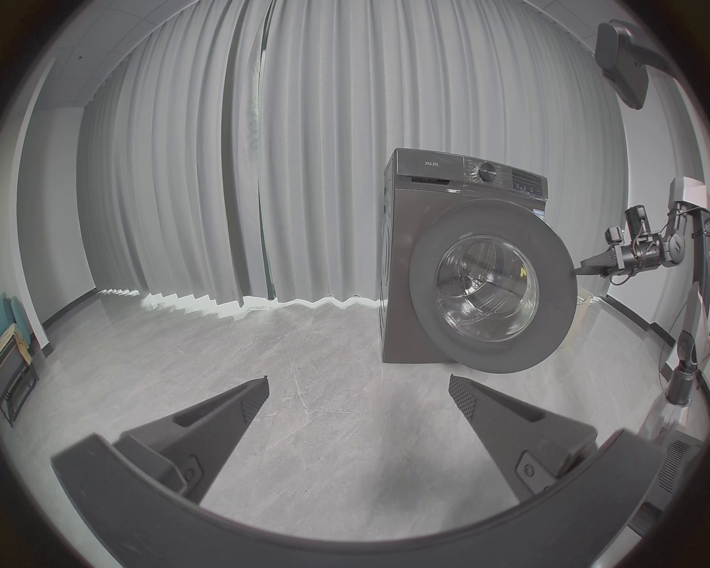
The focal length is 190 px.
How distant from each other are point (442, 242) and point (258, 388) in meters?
0.627

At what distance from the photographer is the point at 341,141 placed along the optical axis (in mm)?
910

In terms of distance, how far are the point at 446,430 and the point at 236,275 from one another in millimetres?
1330

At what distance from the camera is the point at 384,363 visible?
824mm

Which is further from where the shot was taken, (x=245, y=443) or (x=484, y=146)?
(x=484, y=146)

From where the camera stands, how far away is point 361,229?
1.121 metres

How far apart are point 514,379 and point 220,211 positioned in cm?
174.2

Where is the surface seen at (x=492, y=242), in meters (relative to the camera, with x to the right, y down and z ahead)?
(0.483, -0.145, 0.575)

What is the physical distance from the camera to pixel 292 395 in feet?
2.184

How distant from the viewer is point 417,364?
812 mm

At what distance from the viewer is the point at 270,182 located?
99.1 cm

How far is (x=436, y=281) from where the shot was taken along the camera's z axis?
61.4 cm

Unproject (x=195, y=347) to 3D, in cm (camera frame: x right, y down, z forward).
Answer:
(-89.5, 36.2, 86.0)

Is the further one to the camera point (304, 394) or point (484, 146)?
point (484, 146)

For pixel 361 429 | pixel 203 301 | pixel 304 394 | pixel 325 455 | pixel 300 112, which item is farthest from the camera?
pixel 203 301

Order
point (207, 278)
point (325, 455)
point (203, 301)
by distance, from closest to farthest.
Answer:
point (325, 455), point (207, 278), point (203, 301)

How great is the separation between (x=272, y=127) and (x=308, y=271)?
3.002ft

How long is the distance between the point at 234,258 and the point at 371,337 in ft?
3.136

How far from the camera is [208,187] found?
863 mm

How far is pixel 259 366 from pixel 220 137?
1.229m

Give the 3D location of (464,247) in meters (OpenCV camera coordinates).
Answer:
(0.369, -0.120, 0.582)

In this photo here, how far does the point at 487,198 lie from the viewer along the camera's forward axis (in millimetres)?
505

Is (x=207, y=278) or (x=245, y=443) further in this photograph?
(x=207, y=278)
